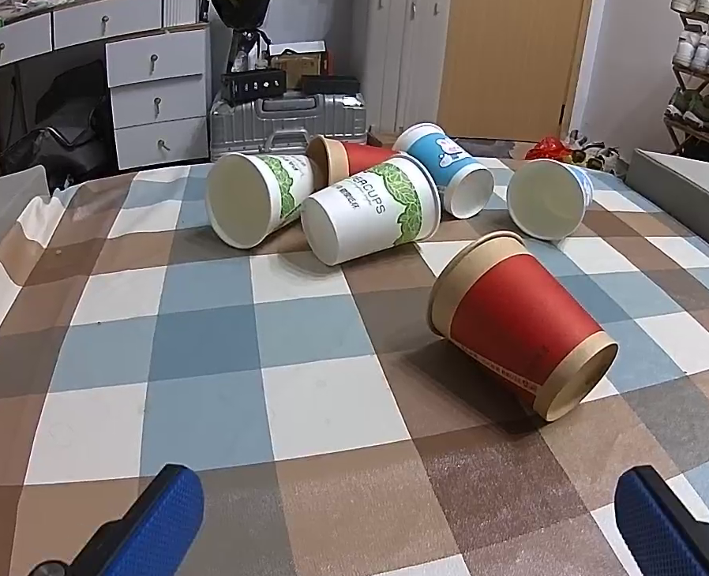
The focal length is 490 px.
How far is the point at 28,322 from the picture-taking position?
282 mm

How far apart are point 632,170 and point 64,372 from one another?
66.4cm

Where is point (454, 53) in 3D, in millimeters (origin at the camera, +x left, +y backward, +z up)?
(-429, -2024, 1091)

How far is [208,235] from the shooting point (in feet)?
1.268

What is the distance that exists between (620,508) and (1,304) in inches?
15.03

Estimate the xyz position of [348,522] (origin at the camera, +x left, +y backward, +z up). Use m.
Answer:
(0.004, -0.179, -0.093)

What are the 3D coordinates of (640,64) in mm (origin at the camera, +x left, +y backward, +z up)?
(-1292, -1817, 1092)

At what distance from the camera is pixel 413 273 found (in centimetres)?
34.5

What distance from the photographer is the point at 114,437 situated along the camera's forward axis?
209 millimetres

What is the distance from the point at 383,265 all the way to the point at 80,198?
1.076 ft

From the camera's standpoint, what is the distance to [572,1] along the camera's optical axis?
1.940m

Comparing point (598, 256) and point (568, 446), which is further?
point (598, 256)

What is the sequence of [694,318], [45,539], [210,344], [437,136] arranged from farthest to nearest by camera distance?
[437,136] > [694,318] > [210,344] > [45,539]

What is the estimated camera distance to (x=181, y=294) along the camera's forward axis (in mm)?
314

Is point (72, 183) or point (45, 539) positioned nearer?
point (45, 539)

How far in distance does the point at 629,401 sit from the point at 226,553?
0.736 ft

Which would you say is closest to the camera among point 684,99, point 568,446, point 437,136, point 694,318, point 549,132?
point 568,446

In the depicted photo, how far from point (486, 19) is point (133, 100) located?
1547 millimetres

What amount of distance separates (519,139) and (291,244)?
2260 millimetres

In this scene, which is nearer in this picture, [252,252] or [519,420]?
[519,420]

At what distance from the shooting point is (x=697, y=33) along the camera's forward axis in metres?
1.186

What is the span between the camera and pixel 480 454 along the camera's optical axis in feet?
0.688

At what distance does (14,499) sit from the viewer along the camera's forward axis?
170 millimetres
